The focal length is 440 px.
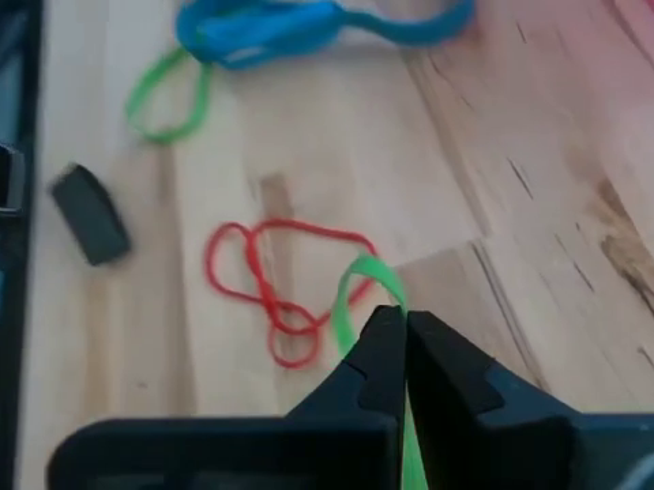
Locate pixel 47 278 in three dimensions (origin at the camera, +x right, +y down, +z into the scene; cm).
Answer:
(-14.3, 1.7, 23.9)

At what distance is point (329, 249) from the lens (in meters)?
0.180

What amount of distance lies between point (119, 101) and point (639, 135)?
0.262 metres

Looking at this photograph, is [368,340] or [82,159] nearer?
[368,340]

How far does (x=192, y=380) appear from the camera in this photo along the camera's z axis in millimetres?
186

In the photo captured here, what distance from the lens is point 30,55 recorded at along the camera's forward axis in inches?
12.51

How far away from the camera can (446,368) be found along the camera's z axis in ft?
0.231

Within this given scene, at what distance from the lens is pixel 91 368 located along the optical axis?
0.208 m

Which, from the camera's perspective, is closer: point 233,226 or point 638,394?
point 638,394

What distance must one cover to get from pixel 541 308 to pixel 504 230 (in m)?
0.030

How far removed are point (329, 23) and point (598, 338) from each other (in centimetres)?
17.5

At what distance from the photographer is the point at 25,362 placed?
225 mm

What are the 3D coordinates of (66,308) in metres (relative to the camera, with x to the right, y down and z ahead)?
(-0.127, 0.031, 0.226)

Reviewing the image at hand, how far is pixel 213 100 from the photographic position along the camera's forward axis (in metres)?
0.235

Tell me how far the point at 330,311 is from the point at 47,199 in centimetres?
18.8

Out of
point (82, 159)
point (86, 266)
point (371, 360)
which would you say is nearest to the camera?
point (371, 360)

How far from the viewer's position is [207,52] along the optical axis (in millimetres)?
226

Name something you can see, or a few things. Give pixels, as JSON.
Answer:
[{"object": "green rubber band", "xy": [367, 285]}, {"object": "red band", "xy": [270, 294]}]
